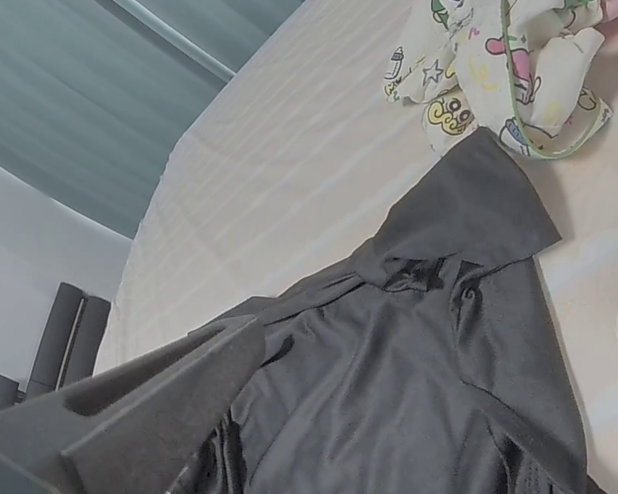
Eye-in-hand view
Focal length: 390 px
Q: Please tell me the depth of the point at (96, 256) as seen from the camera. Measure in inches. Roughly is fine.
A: 102
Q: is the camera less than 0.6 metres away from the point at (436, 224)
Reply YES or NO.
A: YES
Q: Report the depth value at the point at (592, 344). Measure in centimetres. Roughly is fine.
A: 17
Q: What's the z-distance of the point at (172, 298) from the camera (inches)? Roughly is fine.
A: 30
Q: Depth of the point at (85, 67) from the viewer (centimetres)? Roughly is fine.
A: 168
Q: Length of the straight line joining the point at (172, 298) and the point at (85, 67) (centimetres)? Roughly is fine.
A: 150
